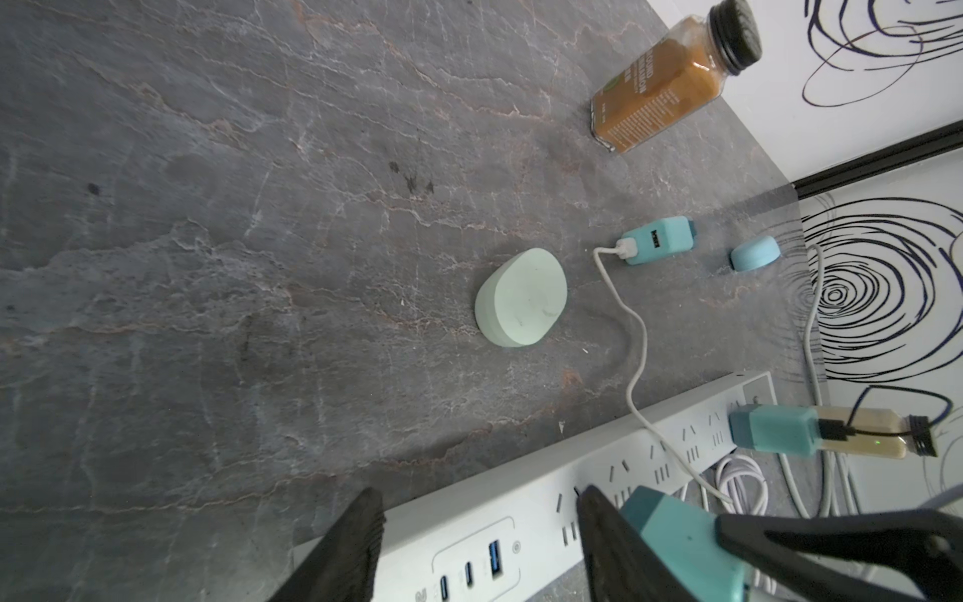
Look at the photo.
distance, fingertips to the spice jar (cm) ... 27.2
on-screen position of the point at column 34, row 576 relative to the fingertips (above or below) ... below
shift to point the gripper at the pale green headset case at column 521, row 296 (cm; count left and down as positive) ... [-2.2, -1.3]
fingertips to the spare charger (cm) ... 23.3
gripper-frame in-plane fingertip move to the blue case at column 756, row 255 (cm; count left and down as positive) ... [-31.8, 3.8]
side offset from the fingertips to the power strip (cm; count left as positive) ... -2.4
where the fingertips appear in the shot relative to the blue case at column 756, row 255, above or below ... below
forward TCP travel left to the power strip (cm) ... 4.0
